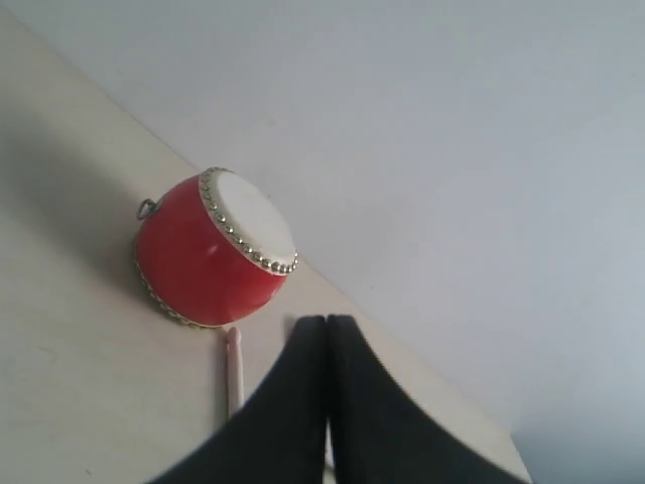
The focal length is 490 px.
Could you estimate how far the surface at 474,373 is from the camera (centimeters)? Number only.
97
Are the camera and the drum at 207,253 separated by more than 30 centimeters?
yep
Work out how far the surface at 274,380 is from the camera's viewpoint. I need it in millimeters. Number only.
86
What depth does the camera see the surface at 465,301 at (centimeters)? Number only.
87
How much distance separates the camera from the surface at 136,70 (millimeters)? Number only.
608
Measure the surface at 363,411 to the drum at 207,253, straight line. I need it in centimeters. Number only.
34
